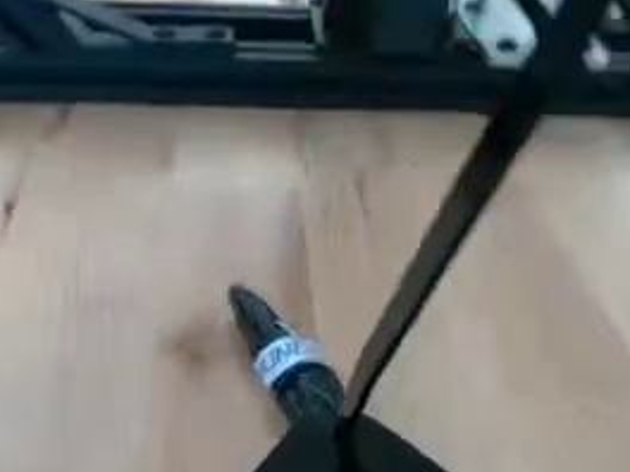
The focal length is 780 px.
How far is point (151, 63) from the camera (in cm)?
31.9
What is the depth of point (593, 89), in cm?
32.3
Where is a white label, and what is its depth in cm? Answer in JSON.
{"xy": [285, 354], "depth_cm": 18.7}
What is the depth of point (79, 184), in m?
0.27
